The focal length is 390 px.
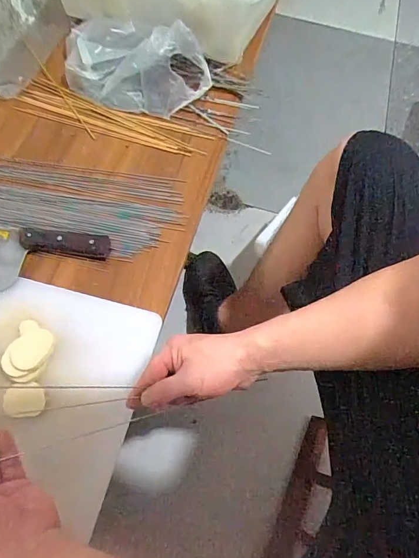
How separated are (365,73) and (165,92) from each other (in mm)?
779

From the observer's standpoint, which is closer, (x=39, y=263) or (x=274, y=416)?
(x=39, y=263)

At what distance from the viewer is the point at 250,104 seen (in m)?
0.672

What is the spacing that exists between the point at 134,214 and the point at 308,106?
0.683 m

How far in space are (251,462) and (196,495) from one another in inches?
4.52

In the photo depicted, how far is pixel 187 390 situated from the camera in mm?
383

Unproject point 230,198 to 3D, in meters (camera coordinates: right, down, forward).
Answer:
(0.050, -0.198, 0.950)

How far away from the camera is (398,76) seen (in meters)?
1.138

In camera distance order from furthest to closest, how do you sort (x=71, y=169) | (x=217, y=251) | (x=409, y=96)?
(x=409, y=96)
(x=217, y=251)
(x=71, y=169)

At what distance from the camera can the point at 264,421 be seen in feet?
2.472

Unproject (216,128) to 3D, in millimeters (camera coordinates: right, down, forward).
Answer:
(12, -250, 642)

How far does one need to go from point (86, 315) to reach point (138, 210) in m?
0.175

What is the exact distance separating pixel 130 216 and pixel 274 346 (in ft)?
0.984

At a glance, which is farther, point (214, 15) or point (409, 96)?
point (409, 96)

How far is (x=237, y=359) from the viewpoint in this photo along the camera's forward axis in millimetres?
386

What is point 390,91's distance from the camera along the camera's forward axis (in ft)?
3.711

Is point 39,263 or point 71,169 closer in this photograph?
point 39,263

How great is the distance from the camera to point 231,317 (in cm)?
69.9

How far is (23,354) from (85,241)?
16.4cm

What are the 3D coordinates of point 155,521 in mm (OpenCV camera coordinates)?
(-90, 401, 646)

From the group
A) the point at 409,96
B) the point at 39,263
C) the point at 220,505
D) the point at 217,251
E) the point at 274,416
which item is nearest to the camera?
the point at 39,263

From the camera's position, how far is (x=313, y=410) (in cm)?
75.4

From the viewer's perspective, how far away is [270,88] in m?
0.844
